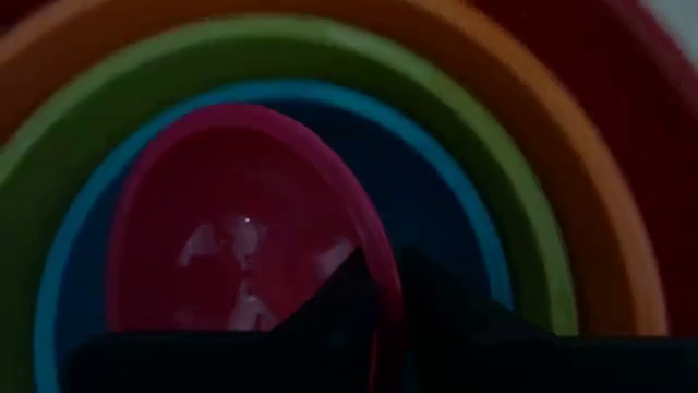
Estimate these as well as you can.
Looking at the image, how far left or right of the fingertips is the lime green bowl @ (513, 218)?
Answer:
Right by 1.6 inches
Please say distance from gripper finger tip until the orange bowl @ (590, 197).
Answer:
~2.3 inches
Do we move right or left to line up with the magenta bowl @ (236, 228)?
Answer:
Left
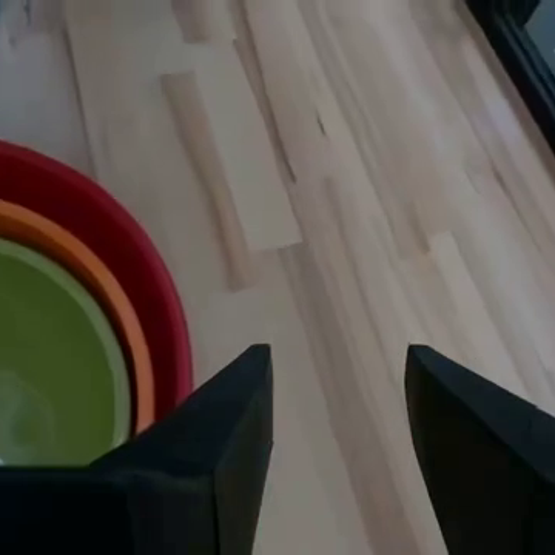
Looking at the image, how far left or right of the fingertips is the orange bowl @ (25, 219)?
Answer:
Left by 5.6 inches
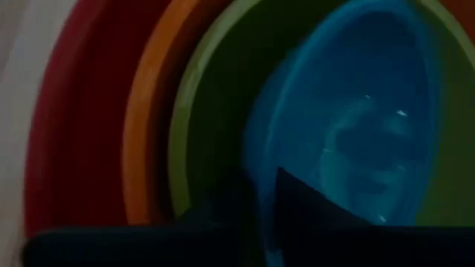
Looking at the image, how far left or right of the fingertips is the green bowl @ (185, 148)?
Answer:
Left by 1.2 inches
